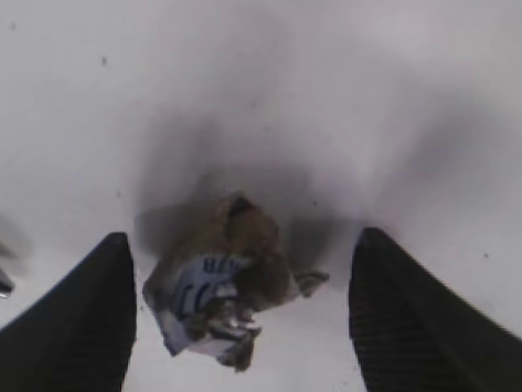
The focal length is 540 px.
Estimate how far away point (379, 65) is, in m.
0.105
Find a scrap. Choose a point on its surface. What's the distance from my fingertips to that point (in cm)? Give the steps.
Where the fingertips would meet: pixel (238, 246), depth ≈ 12.1 cm
Scrap: pixel (214, 292), depth ≈ 10.2 cm
Ahead = object depth − fingertip depth = 10.2 − 12.1 = -1.9 cm
Right of the fingertips ≈ -0.4 cm
Down from the fingertips ≈ 0.4 cm
Total distance = √(ahead² + right² + down²) = √((-1.9)² + (-0.4)² + 0.4²) = 2.0 cm
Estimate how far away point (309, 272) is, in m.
0.125
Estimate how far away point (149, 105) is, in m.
0.113
